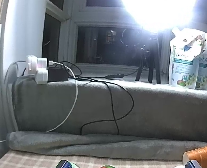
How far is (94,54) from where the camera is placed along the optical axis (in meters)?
1.253

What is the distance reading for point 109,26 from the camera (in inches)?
46.43

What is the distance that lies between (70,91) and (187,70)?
390 millimetres

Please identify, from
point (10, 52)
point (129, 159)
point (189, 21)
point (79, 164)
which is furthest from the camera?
point (189, 21)

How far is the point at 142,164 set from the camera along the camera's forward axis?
394 mm

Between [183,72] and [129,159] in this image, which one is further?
[183,72]

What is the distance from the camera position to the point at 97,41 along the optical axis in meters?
1.233

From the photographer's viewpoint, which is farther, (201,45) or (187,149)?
(201,45)

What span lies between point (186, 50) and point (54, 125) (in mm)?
507

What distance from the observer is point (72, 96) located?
0.458m

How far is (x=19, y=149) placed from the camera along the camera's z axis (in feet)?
1.393

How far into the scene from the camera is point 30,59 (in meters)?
0.440

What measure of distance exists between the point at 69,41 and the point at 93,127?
866mm

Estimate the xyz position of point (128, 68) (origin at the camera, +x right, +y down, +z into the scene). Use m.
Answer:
(0.184, -0.116, 1.223)

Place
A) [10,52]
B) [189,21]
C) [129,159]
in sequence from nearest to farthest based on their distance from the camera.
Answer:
1. [129,159]
2. [10,52]
3. [189,21]

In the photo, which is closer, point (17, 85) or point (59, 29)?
point (17, 85)

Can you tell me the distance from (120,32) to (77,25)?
0.322 meters

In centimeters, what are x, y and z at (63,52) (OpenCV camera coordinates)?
(-29.1, -23.6, 116.1)

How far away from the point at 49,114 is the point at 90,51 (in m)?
0.849

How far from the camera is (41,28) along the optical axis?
2.384 ft

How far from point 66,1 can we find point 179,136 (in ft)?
3.711

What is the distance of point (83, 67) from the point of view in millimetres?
1240

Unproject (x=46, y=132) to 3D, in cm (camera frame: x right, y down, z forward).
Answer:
(-18.0, 14.0, 47.4)
